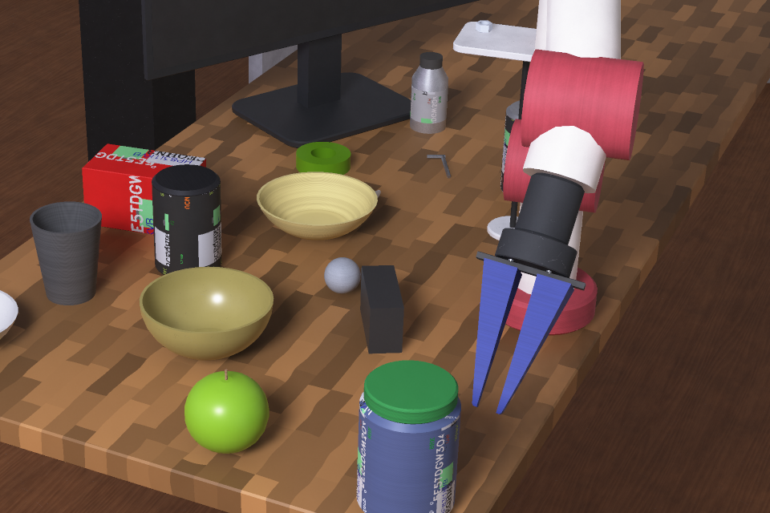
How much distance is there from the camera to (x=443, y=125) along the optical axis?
83.43 inches

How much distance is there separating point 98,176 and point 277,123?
35.0cm

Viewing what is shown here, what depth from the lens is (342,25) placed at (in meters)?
2.11

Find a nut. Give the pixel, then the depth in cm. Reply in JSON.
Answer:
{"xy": [484, 26], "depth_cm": 176.9}

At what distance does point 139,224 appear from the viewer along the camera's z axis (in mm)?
1829

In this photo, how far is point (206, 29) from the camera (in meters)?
1.98

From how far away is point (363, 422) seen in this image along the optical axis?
4.399ft

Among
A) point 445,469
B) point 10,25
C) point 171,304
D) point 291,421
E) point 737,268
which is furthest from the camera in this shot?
point 10,25

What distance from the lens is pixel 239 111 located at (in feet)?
7.00

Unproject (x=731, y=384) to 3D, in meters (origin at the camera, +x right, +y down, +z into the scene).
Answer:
(0.665, 0.246, 3.041)

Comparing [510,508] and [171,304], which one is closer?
[171,304]

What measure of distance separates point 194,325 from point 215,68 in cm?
280.4

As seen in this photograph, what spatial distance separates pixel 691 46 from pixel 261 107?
712 millimetres

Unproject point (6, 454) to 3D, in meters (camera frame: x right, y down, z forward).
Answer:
(-0.659, 0.346, 2.760)

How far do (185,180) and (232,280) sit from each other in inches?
5.15

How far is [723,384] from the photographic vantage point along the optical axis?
3.04 m

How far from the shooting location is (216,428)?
1418mm

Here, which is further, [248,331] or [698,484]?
[698,484]

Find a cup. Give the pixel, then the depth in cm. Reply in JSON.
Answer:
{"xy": [67, 250], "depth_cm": 164.3}
